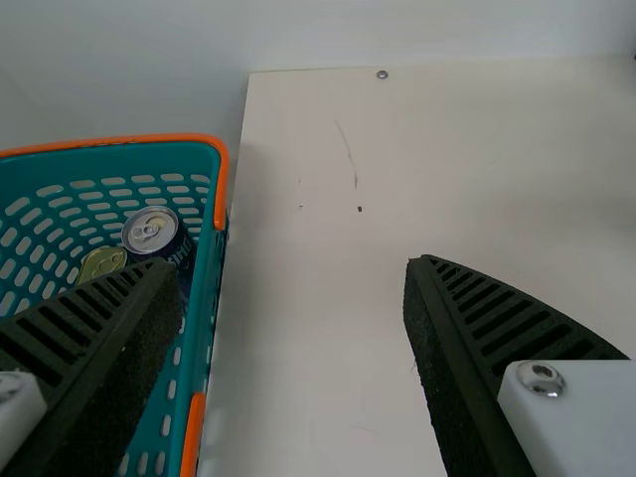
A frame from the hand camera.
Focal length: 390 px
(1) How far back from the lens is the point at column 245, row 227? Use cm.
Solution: about 38.1 cm
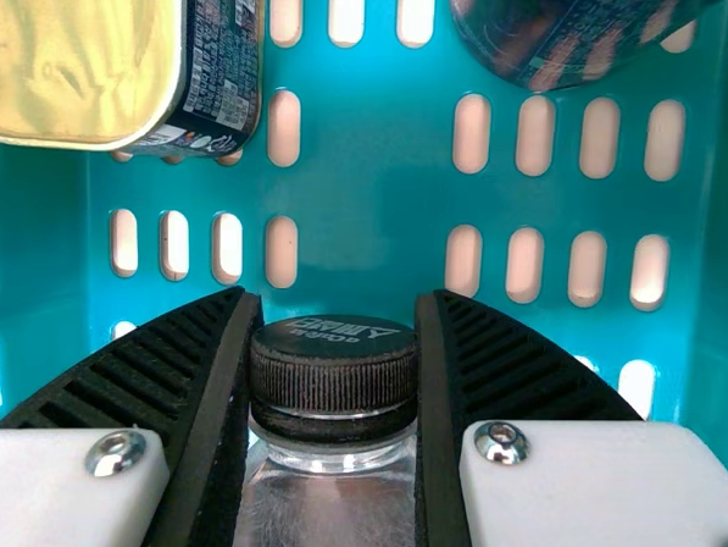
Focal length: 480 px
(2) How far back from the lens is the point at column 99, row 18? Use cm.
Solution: about 9.7 cm
